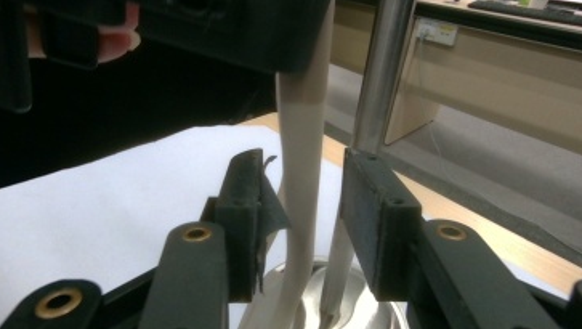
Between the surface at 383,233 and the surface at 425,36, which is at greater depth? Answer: the surface at 425,36
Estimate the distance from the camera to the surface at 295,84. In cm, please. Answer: 7.9 cm
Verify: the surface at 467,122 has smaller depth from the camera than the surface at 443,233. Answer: no
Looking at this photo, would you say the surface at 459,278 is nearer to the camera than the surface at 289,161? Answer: yes
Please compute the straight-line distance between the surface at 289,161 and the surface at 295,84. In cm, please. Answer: 2.2 cm
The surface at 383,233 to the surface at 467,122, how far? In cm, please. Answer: 245.1 cm
